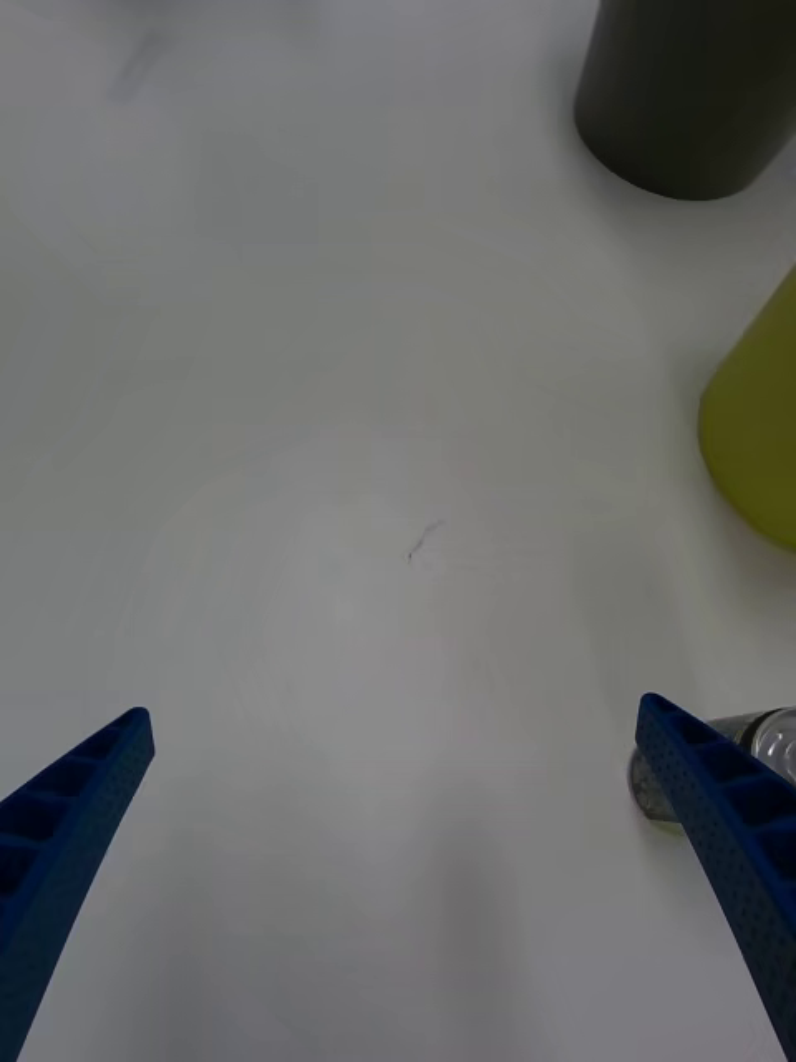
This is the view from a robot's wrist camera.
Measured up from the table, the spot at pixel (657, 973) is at 0.0 centimetres.
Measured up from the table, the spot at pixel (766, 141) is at 5.7 centimetres.
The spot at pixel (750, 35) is 11.6 centimetres above the table.
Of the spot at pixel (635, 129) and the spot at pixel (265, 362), the spot at pixel (635, 129) is higher.
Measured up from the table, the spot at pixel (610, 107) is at 3.9 centimetres.
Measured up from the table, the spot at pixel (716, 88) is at 8.5 centimetres.
